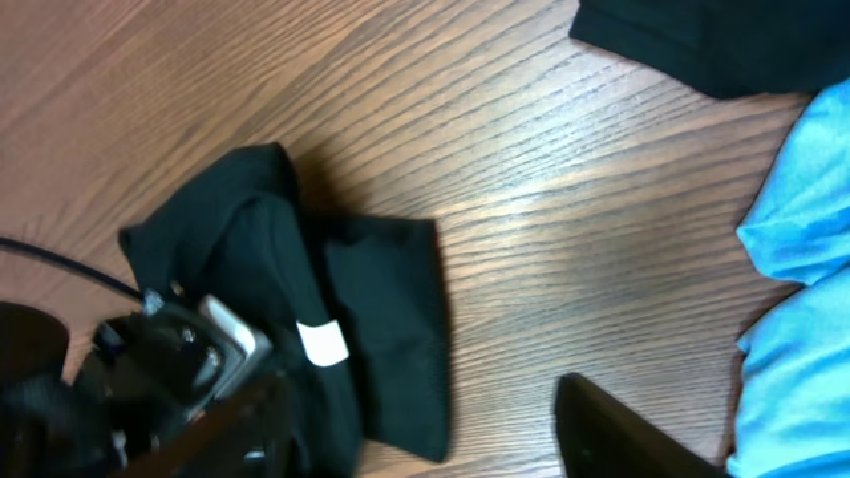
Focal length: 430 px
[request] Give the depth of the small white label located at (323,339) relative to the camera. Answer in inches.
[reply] 9.9in
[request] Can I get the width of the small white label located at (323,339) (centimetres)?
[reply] 2.3cm
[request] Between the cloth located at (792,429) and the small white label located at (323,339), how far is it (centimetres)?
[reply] 24.1cm
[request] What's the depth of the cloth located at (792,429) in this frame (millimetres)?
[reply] 203mm
